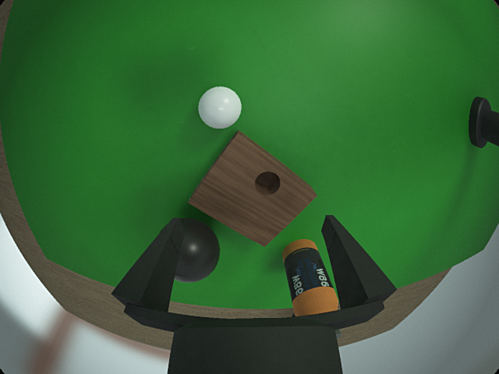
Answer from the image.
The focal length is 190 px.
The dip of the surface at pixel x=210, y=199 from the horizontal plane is 0°.
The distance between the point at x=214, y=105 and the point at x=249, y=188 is 8 cm.
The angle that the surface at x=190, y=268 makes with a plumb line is 66°.
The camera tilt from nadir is 26°.
